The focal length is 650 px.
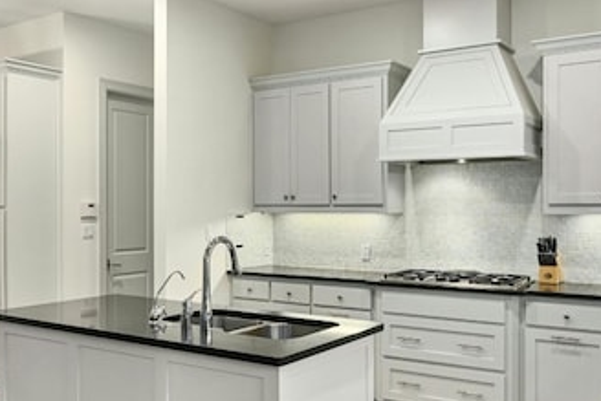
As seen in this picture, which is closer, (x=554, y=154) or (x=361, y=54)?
(x=554, y=154)

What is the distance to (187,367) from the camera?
252 centimetres

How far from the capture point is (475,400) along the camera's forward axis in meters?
4.20

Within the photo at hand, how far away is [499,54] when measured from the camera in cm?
444

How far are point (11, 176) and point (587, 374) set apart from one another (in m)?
4.32

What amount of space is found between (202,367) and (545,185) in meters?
2.80

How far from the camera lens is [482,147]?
430 cm

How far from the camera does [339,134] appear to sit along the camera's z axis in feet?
16.7

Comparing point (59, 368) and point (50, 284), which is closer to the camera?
point (59, 368)

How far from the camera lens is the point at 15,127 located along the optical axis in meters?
5.11

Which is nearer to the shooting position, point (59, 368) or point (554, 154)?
point (59, 368)

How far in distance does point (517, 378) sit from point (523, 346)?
0.20 metres

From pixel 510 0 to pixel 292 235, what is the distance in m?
2.52

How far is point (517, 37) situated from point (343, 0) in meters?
1.35

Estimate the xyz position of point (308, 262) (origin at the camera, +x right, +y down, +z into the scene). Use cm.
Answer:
(7, 54, 562)

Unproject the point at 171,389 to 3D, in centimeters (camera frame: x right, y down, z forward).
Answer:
(-51, 75, 256)

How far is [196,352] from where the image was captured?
246 cm

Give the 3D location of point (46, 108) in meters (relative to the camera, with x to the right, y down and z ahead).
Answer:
(-2.10, -0.76, 5.32)

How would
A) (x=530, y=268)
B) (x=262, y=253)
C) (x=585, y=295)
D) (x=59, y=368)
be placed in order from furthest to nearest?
(x=262, y=253) > (x=530, y=268) > (x=585, y=295) > (x=59, y=368)

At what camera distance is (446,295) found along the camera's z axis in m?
4.29

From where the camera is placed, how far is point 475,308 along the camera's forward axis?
418cm

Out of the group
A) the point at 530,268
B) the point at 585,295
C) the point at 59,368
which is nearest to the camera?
the point at 59,368

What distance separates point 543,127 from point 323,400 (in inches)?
106
